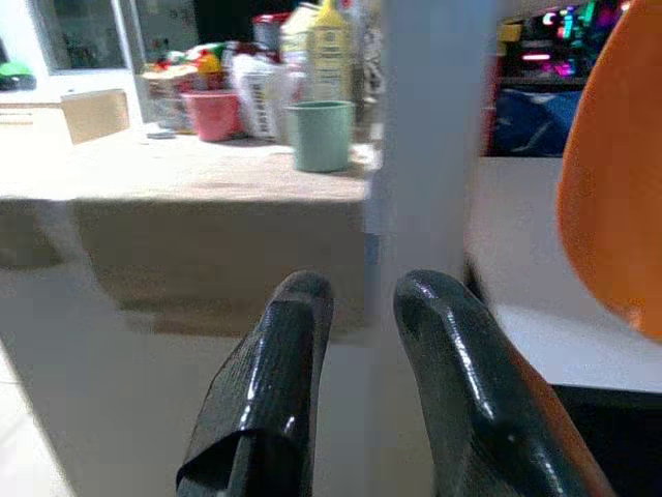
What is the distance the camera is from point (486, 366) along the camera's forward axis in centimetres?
6.4

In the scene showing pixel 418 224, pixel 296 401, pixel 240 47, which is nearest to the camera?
pixel 296 401

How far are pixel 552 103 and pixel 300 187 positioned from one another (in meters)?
0.73

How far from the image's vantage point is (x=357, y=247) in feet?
1.49

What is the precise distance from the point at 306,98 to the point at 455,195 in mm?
415

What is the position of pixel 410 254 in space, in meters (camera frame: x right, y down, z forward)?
(0.082, 0.007, 0.453)

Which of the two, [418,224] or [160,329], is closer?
[418,224]

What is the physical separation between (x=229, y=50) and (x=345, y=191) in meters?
0.55

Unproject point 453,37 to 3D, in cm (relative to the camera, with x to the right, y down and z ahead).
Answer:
(10.1, -17.7, 35.4)

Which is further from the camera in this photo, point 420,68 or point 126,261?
point 126,261

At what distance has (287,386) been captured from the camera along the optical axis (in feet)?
0.20

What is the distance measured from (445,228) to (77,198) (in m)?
0.41

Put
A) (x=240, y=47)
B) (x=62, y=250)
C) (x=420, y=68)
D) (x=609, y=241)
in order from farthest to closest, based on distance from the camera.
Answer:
(x=240, y=47)
(x=62, y=250)
(x=420, y=68)
(x=609, y=241)

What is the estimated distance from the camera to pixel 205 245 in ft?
1.56

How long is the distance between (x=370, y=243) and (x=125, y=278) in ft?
0.98

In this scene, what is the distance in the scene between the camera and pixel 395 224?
439 mm

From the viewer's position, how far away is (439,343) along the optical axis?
0.08 m

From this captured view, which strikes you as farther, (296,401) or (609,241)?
(609,241)

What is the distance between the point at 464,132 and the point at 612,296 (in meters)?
0.20

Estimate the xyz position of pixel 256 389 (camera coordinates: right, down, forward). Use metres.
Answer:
(-0.011, 0.020, 0.061)

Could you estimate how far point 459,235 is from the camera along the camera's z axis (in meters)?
0.44

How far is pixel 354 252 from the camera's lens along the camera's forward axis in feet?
1.50

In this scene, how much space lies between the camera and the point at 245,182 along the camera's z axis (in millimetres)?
509
